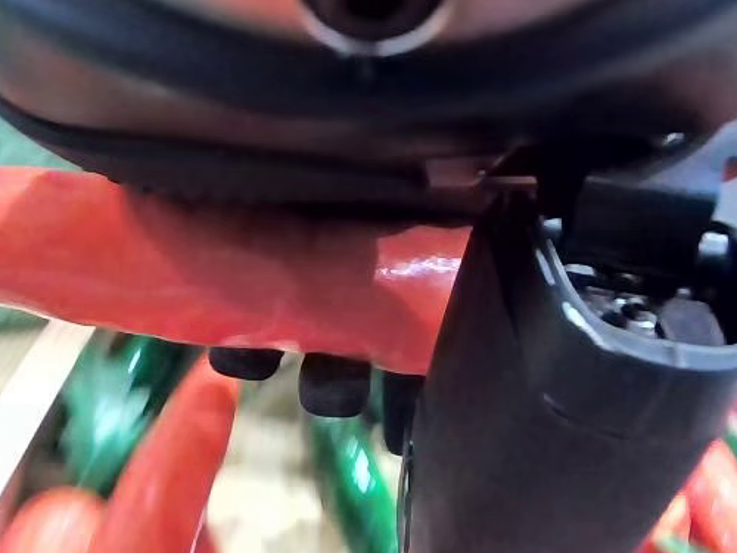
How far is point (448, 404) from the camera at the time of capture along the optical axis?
0.063 meters

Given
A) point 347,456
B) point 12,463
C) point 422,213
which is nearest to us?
point 422,213

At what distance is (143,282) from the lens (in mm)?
91

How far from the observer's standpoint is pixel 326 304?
0.091m

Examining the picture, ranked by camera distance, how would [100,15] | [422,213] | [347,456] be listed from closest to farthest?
[100,15] → [422,213] → [347,456]

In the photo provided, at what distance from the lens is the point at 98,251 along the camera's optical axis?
0.090 m

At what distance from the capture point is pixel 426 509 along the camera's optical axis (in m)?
0.071

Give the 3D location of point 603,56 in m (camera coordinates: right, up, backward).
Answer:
(0.022, 0.020, -0.042)

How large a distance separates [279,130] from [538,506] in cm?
5.4

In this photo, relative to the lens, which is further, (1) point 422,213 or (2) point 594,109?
(1) point 422,213

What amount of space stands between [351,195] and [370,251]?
23mm

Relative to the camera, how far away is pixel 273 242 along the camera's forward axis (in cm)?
9.0

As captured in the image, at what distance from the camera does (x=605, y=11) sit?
40 mm

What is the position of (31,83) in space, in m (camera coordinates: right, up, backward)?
(-0.036, 0.021, -0.049)

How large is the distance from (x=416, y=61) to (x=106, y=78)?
3.1cm

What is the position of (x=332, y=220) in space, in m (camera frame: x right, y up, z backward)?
(-0.007, 0.011, -0.090)

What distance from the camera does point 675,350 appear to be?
4.0cm

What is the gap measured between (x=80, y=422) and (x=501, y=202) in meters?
0.182

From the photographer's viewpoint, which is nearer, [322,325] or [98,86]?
[98,86]

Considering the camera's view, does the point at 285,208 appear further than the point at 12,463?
No

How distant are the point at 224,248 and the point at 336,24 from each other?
0.057 metres

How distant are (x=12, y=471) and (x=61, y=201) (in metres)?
0.111

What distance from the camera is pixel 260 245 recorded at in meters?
0.090
